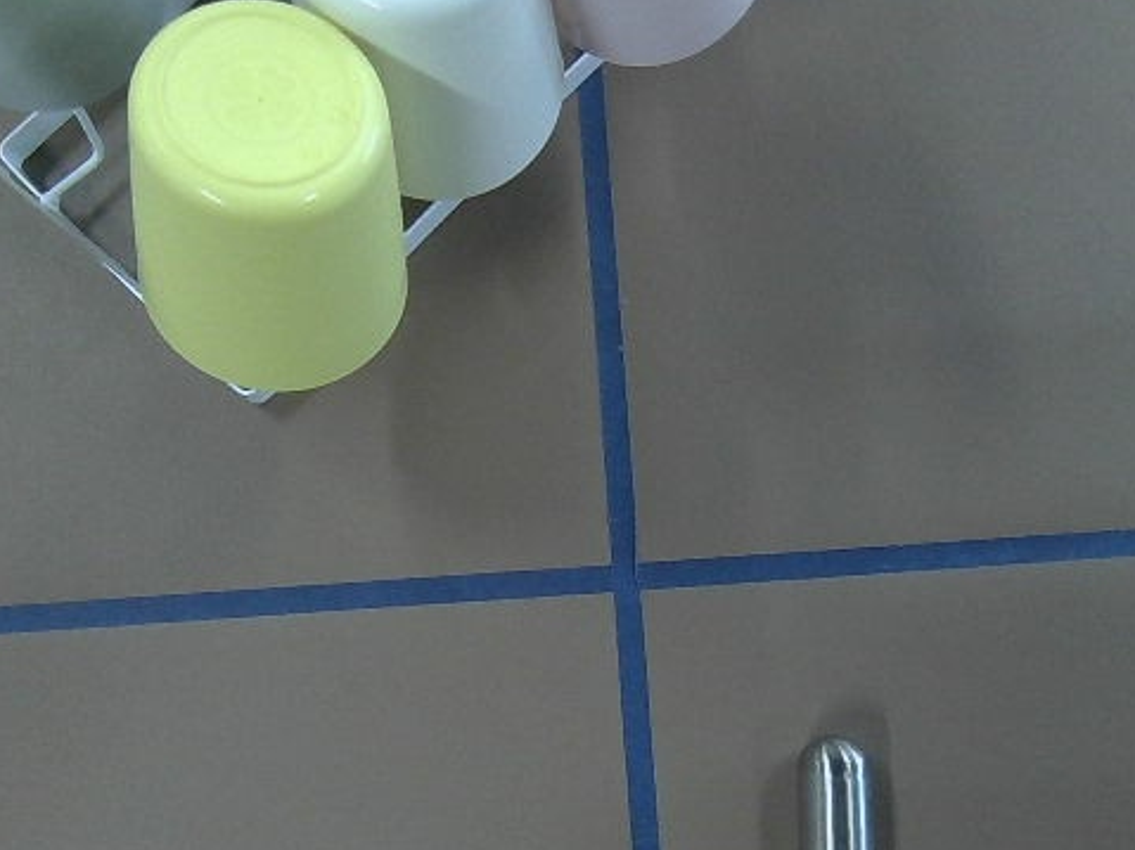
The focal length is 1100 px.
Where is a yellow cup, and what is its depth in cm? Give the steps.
Location: (266, 202)
Opposite edges: (133, 207), (397, 183)
Apparent span = √((397 − 133)² + (207 − 183)²) = 265 px
Actual span ≈ 6.2 cm
Distance from the camera = focal length × actual span ÷ apparent span = 1100 × 6.2 ÷ 265 = 25.7 cm
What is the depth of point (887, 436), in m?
0.398
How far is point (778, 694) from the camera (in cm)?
39.0
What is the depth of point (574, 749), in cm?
38.8
